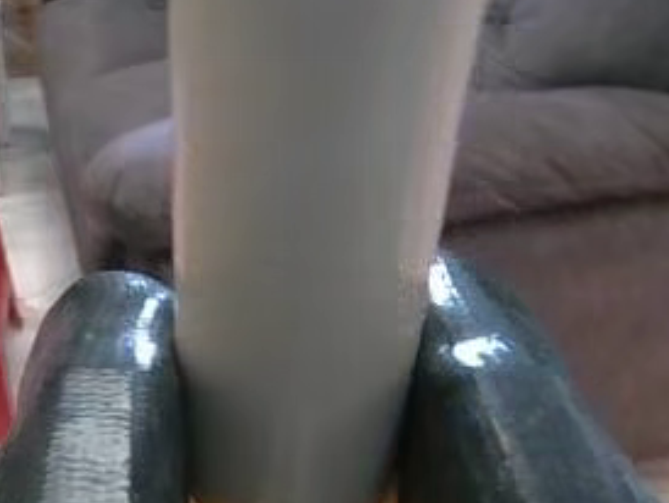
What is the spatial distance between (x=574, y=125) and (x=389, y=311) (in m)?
0.888

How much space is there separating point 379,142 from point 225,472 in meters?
0.032

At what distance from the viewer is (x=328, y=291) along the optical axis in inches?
2.85

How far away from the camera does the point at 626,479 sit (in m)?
0.067

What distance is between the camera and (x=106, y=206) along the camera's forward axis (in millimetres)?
851

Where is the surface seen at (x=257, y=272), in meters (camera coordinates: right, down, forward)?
(-0.006, 0.001, 0.072)

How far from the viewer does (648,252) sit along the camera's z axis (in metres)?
0.981

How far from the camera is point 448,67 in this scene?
0.224 ft

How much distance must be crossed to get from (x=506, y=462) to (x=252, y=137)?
0.089ft

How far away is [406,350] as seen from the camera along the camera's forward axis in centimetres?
8.1

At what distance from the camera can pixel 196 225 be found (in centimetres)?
7.4

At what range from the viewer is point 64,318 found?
8.2 cm

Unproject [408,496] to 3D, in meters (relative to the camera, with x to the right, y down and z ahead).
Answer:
(0.006, 0.020, 0.084)

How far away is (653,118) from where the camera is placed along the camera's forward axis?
3.148 ft

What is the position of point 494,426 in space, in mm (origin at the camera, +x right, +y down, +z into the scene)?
(11, 12, 70)
